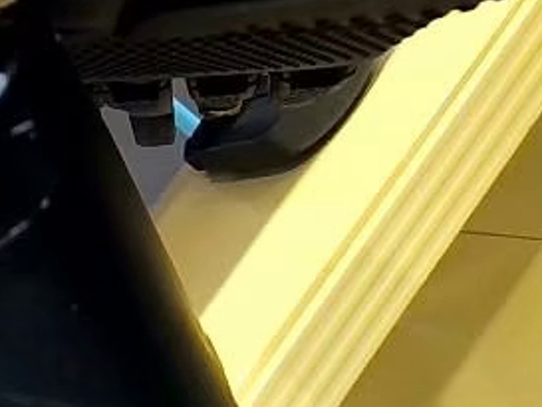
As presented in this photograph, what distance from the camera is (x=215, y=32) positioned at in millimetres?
66

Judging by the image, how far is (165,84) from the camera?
0.097 m

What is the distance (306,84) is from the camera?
0.099 metres

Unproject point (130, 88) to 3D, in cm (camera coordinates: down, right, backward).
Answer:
(-1.9, -2.2, -9.4)

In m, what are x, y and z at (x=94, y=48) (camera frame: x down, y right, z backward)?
(-0.018, -0.020, -0.066)

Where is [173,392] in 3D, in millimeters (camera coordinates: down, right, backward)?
(22, -11, -68)

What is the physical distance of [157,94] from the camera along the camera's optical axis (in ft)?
0.329

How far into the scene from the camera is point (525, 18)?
0.368 meters

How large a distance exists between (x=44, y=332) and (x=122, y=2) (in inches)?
1.36

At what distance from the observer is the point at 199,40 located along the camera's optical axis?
67mm

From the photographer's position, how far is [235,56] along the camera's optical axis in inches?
2.87

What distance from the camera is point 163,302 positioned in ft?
0.224

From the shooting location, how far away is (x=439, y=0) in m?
0.067
